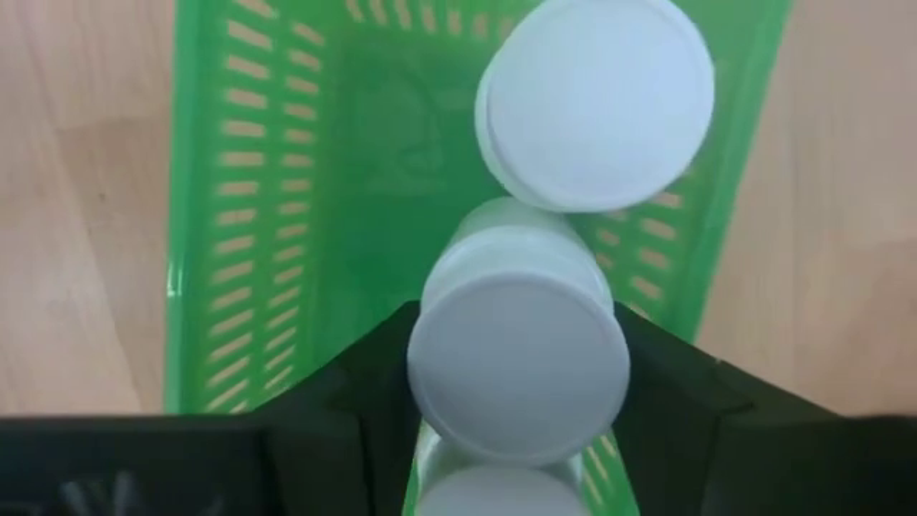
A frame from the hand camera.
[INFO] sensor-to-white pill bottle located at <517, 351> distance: 76 mm.
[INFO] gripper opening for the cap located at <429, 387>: 38 mm.
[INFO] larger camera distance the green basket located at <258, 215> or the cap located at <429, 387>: The green basket.
